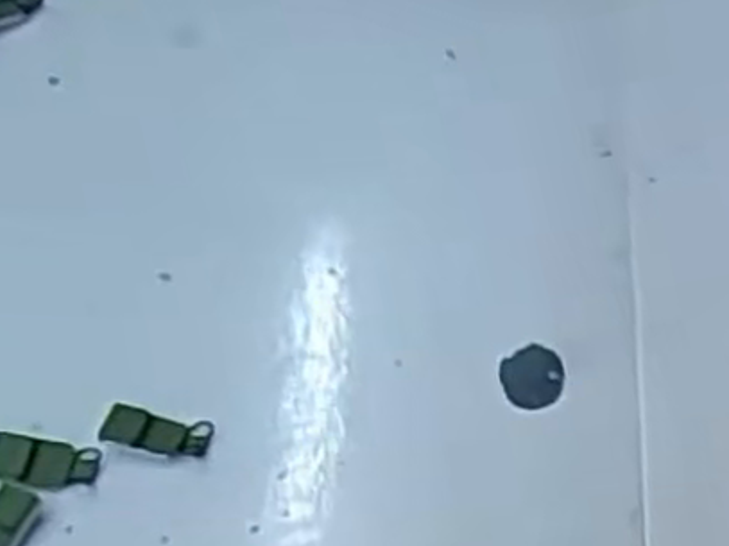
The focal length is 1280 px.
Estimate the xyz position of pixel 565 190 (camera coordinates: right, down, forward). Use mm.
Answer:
(35, -15, 224)

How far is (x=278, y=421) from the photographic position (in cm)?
19.5

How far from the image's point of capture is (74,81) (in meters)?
0.24

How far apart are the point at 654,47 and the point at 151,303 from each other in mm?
106

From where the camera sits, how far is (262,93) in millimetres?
241

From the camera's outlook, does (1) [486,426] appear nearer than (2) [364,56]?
Yes

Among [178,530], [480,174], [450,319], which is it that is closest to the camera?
[178,530]

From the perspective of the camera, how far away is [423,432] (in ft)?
0.63

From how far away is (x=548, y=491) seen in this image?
0.18 m

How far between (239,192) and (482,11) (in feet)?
0.20

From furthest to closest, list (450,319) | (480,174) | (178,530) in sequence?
(480,174) → (450,319) → (178,530)

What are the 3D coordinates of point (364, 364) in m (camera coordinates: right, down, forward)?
(0.000, 0.014, 0.202)

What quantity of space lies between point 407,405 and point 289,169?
5.4cm

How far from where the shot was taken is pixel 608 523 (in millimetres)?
181

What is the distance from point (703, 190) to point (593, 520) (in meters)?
0.07

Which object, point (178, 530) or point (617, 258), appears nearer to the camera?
point (178, 530)

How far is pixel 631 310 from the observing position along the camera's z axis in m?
0.21

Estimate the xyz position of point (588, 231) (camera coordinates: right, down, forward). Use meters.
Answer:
(0.038, -0.007, 0.218)

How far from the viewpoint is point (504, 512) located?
0.18 metres

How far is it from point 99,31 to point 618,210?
4.09 inches

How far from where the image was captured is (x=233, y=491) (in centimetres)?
18.9

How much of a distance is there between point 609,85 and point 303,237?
0.215 feet

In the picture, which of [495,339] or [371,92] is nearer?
[495,339]
